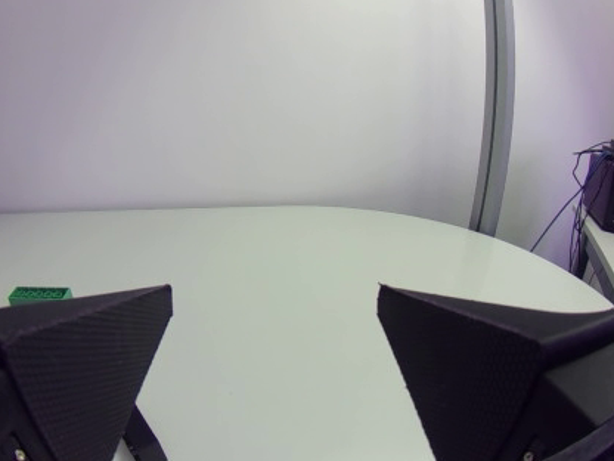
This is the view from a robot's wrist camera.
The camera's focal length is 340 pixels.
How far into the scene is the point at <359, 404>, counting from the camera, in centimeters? Roughly 27.3 centimeters.
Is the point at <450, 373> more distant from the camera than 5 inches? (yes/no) No.
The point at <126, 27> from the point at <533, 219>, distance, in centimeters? Around 137.9 centimeters, point to point.
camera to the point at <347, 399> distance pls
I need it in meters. Approximately 0.277 meters.
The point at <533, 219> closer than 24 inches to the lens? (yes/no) No.
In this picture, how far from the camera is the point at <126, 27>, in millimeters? Around 583 millimeters.
